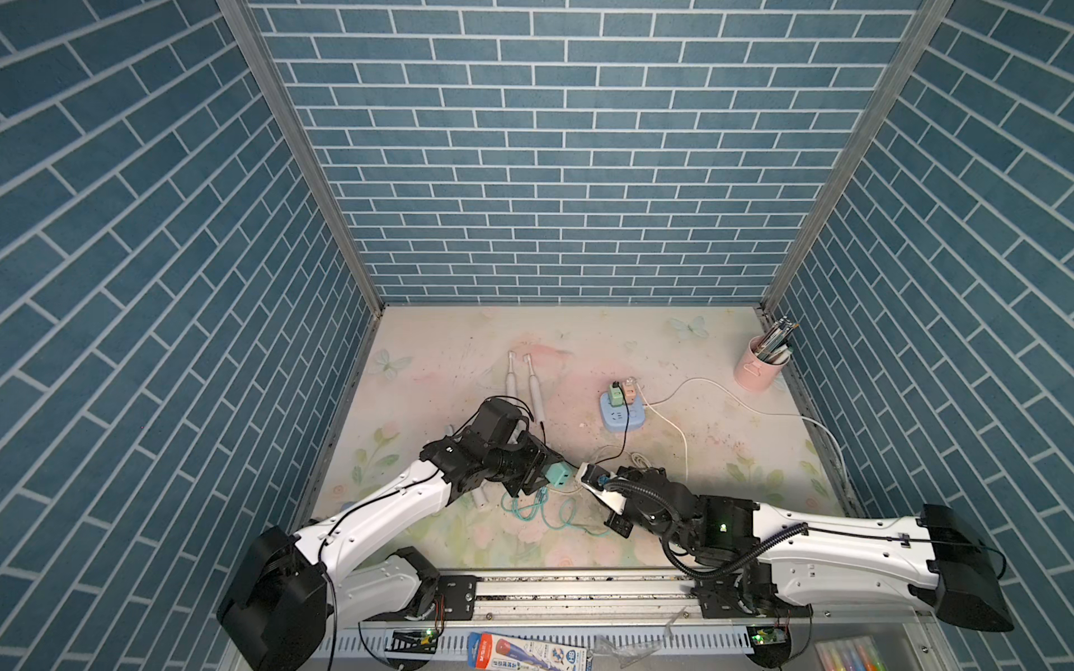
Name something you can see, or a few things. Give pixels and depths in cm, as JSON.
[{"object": "pink plug adapter", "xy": [630, 384], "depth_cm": 96.1}, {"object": "green plug adapter", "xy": [616, 398], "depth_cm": 94.9}, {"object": "white power strip cord", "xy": [742, 398], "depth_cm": 103.6}, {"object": "aluminium base rail", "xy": [617, 614], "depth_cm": 74.2}, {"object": "blue power strip cube", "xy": [614, 417], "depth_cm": 96.6}, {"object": "pink pen holder cup", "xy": [762, 359], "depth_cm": 100.1}]
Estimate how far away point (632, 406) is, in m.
0.981
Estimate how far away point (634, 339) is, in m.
1.154
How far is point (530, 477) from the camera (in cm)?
70.7
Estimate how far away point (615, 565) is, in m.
0.794
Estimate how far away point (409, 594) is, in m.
0.620
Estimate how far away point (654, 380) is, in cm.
106.7
